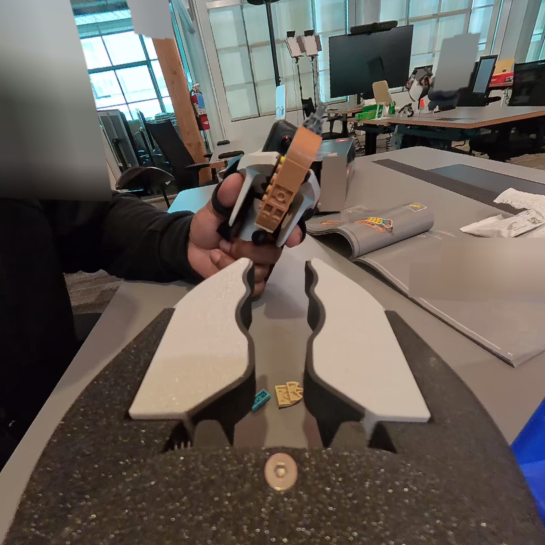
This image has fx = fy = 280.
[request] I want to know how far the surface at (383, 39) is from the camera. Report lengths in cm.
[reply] Approx. 450.2 centimeters.
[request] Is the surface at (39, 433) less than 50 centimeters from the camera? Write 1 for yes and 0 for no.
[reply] 1
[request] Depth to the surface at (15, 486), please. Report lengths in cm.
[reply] Approx. 17.7 centimeters.
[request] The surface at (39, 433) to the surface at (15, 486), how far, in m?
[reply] Approx. 0.037 meters.
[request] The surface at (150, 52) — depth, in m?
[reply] Approx. 4.814 meters.
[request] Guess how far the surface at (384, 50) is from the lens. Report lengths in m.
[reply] Approx. 4.547 meters.
